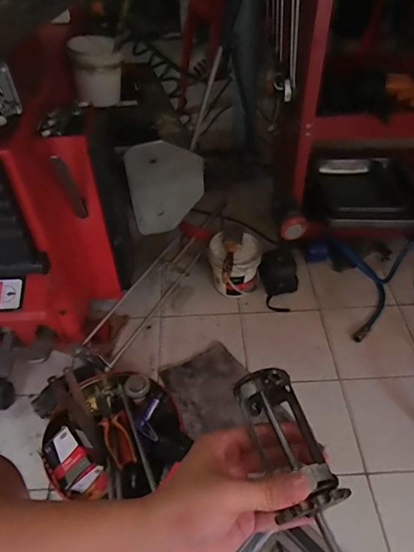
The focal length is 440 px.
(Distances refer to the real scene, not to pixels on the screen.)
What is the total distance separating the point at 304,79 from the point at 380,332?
59.0 cm

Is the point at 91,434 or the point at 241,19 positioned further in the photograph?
the point at 241,19

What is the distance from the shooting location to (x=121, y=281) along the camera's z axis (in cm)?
104.5

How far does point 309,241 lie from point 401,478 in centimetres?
62.0

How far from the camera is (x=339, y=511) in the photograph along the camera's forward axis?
80.7 centimetres

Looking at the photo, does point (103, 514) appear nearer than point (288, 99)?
Yes

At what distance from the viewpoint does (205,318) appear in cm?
108.5

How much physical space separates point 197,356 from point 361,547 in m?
0.474

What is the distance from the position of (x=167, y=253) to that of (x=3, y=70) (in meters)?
0.567

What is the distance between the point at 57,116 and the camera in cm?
80.9

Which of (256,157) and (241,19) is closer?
(241,19)

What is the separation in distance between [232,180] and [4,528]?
4.248ft

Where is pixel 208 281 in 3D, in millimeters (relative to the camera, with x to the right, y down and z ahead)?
(5, 15, 1149)

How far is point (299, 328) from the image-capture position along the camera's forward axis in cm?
105.7

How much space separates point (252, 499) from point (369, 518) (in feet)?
2.023

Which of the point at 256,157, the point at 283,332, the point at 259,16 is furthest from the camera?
the point at 256,157

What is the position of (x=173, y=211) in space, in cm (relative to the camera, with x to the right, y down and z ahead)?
(-7.6, -14.8, 100.2)

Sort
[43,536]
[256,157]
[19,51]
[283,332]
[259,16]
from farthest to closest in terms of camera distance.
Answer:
[256,157] > [259,16] > [283,332] > [19,51] > [43,536]

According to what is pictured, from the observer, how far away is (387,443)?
2.850ft

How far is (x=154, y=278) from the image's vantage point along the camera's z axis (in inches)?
43.83

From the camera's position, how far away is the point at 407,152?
54.18 inches

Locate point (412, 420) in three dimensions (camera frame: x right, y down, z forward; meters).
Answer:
(0.418, 0.294, 0.898)

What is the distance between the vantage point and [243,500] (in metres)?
0.302
